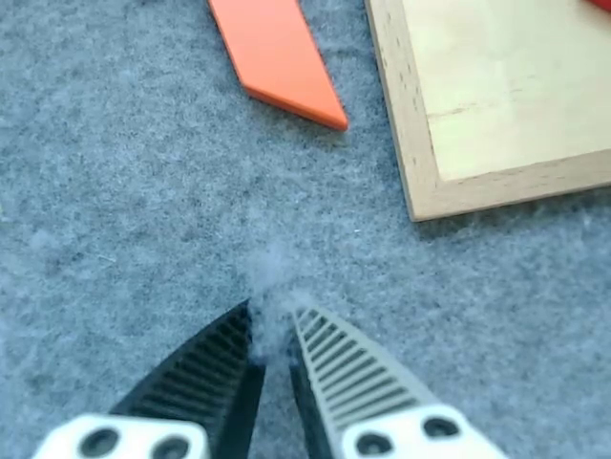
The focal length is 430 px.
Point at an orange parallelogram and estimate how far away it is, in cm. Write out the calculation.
Location: (277, 53)
Edge pixels: (239, 80), (317, 48)
Apparent size = √((317 − 239)² + (80 − 48)²) = 84 px
True size ≈ 2.5 cm
Distance = focal length × true size / apparent size = 430 × 2.5 / 84 = 12.8 cm
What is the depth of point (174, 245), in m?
0.137
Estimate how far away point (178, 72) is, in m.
0.141
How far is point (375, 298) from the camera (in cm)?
12.8
